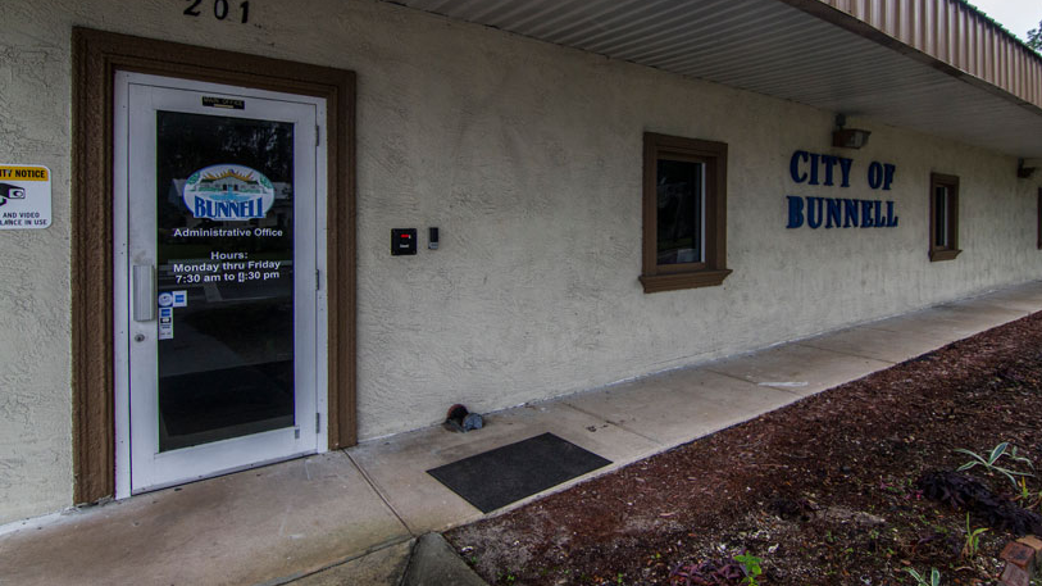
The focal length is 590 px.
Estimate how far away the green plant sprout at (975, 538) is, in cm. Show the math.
Endpoints: (969, 515), (964, 558)
Physical size ≈ 19.4 cm
Size in pixels = √((969 - 964)² + (558 - 515)²) = 43 px
Depth = focal length · physical size / size in pixels = 590 · 19.4 / 43 = 266.2 cm
